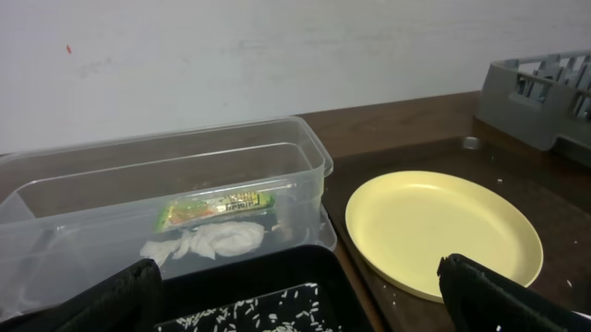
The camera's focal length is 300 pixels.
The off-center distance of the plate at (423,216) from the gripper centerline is 5.7 in to the right.
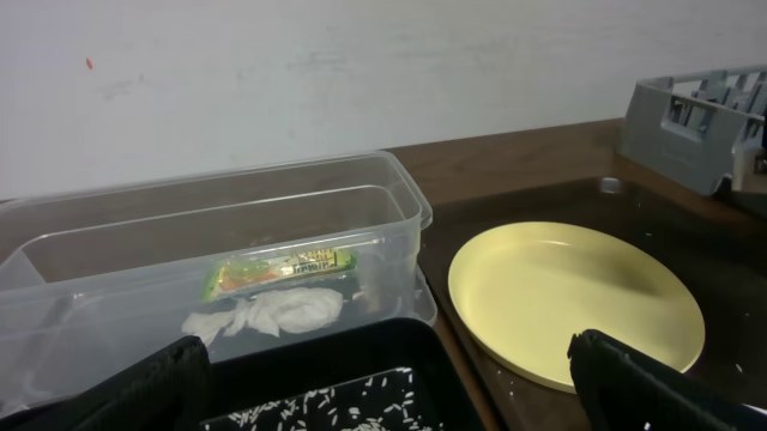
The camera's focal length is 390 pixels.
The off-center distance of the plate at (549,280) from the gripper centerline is 5.7 in to the right.
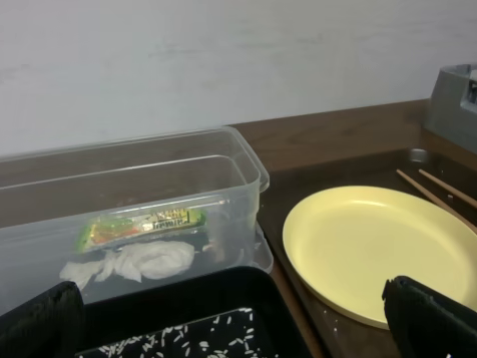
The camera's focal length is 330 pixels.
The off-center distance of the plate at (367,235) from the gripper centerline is 5.7 in to the right.
